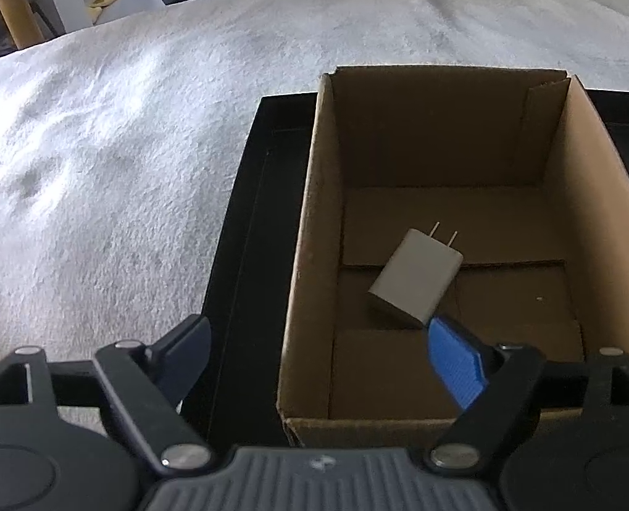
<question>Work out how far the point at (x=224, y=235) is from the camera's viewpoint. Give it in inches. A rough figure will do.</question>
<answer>~10 in</answer>
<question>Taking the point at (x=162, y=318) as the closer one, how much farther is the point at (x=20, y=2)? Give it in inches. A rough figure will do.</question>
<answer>~19 in</answer>
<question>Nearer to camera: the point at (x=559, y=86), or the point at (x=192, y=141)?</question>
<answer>the point at (x=559, y=86)</answer>
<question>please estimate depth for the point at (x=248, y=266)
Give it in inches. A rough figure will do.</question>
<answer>~11 in</answer>
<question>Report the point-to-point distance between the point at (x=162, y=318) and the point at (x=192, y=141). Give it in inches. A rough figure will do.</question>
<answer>~7 in</answer>
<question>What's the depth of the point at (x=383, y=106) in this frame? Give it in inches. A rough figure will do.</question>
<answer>~10 in</answer>
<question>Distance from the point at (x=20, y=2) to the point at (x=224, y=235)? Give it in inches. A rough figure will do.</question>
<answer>~38 in</answer>
